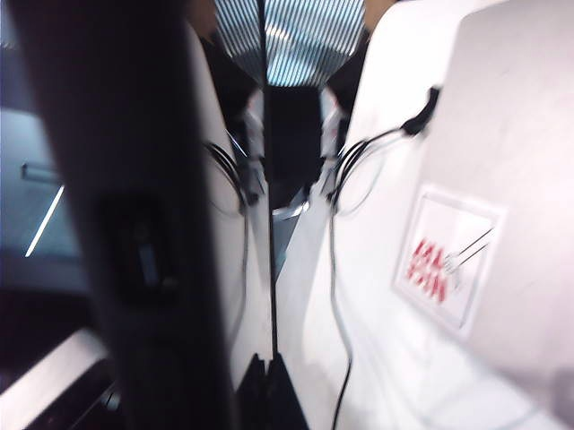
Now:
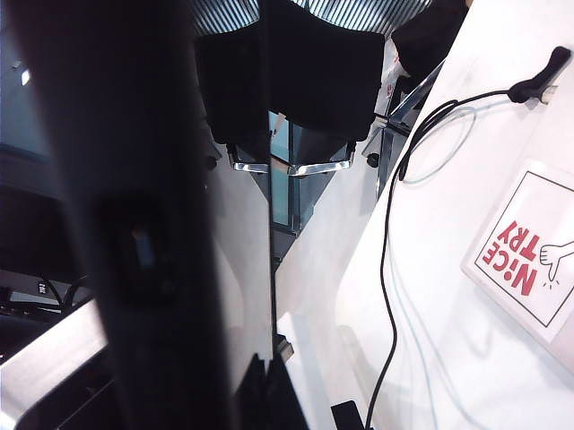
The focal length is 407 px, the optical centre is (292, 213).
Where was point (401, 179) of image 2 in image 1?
[338, 216]
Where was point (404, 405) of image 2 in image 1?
[372, 429]
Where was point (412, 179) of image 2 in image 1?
[346, 214]
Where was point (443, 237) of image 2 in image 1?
[378, 263]
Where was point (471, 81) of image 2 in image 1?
[376, 122]
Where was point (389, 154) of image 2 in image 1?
hidden
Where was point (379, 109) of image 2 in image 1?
[328, 152]
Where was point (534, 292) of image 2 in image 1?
[446, 299]
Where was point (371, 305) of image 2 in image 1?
[333, 339]
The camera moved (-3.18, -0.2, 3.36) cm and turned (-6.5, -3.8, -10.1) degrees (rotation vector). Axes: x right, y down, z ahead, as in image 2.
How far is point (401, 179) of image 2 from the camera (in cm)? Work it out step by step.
Match in image 1: (338, 216)
Lens distortion: small
Corrected for the turn = (338, 216) rotated by (6.5, 3.8, 10.1) degrees = (369, 180)
Parallax in x = 369 - 401 = -32 px
Pixels from centre = 369 - 292 = 77 px
Depth = (focal length × move right - pixels from centre × move ahead) / parallax = (407 × (-3.18) - 77 × 3.36) / (-32) = (-1294.26 - 258.72) / (-32) = -1552.98 / (-32) = 48.5 cm
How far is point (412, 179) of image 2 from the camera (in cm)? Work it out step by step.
Match in image 1: (346, 214)
Lens distortion: small
Corrected for the turn = (346, 214) rotated by (6.5, 3.8, 10.1) degrees = (377, 180)
Parallax in x = 377 - 412 = -35 px
Pixels from centre = 377 - 292 = 85 px
Depth = (focal length × move right - pixels from centre × move ahead) / parallax = (407 × (-3.18) - 85 × 3.36) / (-35) = (-1294.26 - 285.6) / (-35) = -1579.86 / (-35) = 45.1 cm
